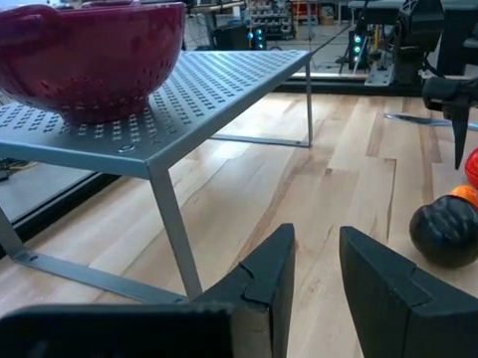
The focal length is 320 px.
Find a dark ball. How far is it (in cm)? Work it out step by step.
Location: (447, 227)
Edges: (434, 201), (466, 264)
Size in the image = √((466 − 434)² + (264 − 201)²) = 71 px
Physical size ≈ 5.3 cm
Depth = focal length × physical size / size in the image = 320 × 5.3 / 71 = 23.9 cm
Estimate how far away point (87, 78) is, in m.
0.19
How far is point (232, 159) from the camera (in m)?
0.47
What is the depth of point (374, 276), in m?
0.07
